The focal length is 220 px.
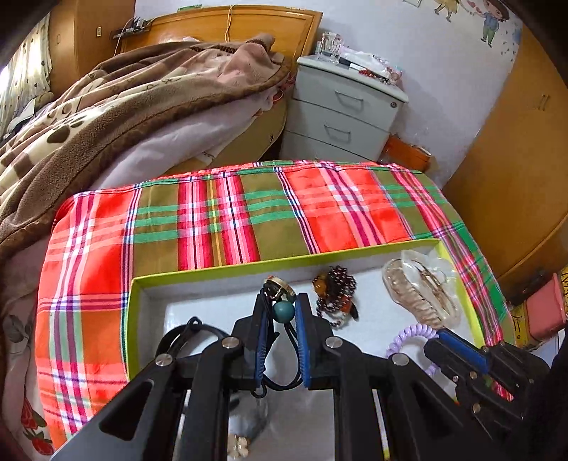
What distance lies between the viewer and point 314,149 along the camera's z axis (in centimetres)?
79.1

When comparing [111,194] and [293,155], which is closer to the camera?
[111,194]

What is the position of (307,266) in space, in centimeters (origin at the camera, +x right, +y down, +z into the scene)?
(1.9, 1.6, 15.4)

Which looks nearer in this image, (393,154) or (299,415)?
(299,415)

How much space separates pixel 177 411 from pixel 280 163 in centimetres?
25.7

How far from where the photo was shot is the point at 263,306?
0.333 ft

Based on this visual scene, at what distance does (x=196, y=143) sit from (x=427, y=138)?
1.212m

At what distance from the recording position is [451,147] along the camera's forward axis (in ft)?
2.933

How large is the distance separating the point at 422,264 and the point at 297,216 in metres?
0.123

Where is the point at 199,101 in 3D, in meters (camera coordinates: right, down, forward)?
(-0.161, -0.283, 0.345)

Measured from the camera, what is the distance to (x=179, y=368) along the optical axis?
0.216ft

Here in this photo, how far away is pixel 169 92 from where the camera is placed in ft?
1.071

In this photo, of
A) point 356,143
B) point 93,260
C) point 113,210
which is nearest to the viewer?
point 93,260

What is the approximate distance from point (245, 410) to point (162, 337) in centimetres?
7.0

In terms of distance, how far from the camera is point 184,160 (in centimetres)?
36.9

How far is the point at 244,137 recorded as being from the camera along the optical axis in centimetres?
55.1

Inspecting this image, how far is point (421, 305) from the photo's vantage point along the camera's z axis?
5.96 inches

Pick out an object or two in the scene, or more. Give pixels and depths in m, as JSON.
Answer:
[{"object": "gold disc", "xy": [279, 285], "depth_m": 0.118}, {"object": "teal bead", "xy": [284, 310], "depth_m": 0.109}]
